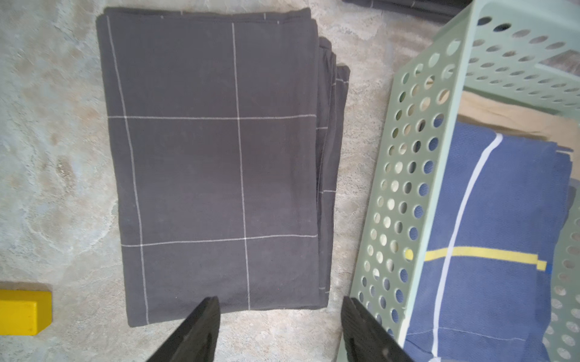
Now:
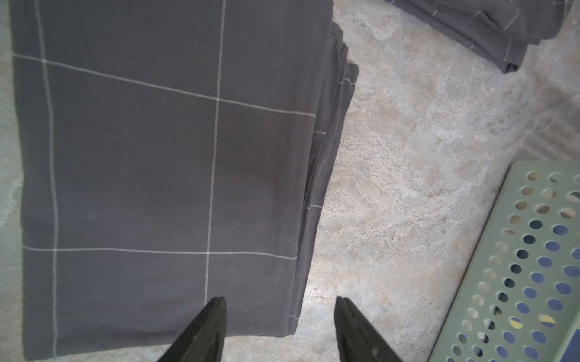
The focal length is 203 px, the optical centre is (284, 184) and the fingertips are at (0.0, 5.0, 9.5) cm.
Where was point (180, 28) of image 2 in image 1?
[206, 73]
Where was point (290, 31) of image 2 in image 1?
[286, 55]
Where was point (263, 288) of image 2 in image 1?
[293, 265]
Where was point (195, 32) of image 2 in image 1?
[217, 73]
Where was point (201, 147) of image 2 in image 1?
[230, 156]
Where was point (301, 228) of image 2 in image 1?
[318, 210]
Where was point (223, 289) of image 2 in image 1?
[260, 268]
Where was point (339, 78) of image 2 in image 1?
[332, 81]
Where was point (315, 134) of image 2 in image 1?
[318, 130]
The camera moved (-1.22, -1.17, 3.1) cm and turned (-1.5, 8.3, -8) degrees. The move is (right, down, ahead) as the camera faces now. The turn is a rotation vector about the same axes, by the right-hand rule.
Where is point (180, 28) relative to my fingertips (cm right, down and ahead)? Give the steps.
In image 1: (206, 73)
Lens distortion: small
Without the rotation = (206, 73) rotated by (1.5, -8.3, 8) degrees = (187, 46)
Parallax in y = 46 - 28 = 18 px
Pixels from centre = 46 - 184 = -138 px
Depth = (focal length × move down - pixels from centre × move ahead) / parallax = (203 × (-1.17) - (-138) × 3.1) / 18 = (-237.51 - (-427.8)) / 18 = 190.29 / 18 = 10.6 cm
Right of the camera ≈ -5.5 cm
Down from the camera ≈ -7.7 cm
Offset = (right, down, depth) - fingertips = (-5.5, -7.7, 10.6) - (0.0, 5.0, 9.5) = (-5.5, -12.7, 1.1) cm
Between the fingers? no
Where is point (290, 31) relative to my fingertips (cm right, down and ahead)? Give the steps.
In image 1: (286, 55)
Lens distortion: small, but non-square pixels can throw off triangulation
Depth ≈ 12.4 cm
Right of the camera ≈ 0.4 cm
Down from the camera ≈ -8.8 cm
Offset = (right, down, depth) - fingertips = (0.4, -8.8, 12.4) - (0.0, 5.0, 9.5) = (0.4, -13.8, 2.9) cm
Between the fingers? no
